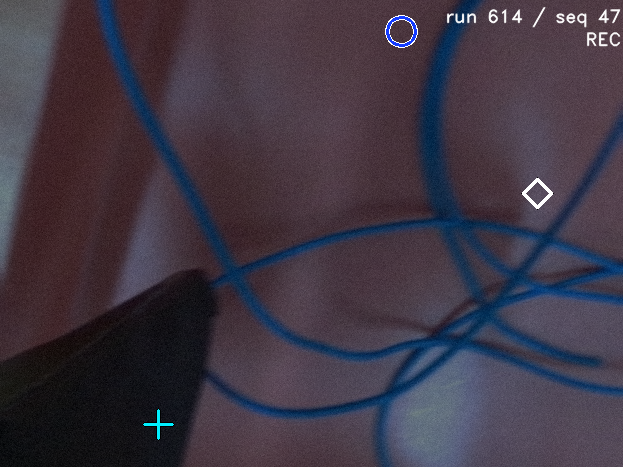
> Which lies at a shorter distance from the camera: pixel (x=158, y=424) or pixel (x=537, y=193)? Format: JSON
{"value": "pixel (x=158, y=424)"}
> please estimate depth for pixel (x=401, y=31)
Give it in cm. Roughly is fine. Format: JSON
{"value_cm": 19}
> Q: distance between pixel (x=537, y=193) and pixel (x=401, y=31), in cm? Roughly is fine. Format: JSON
{"value_cm": 5}
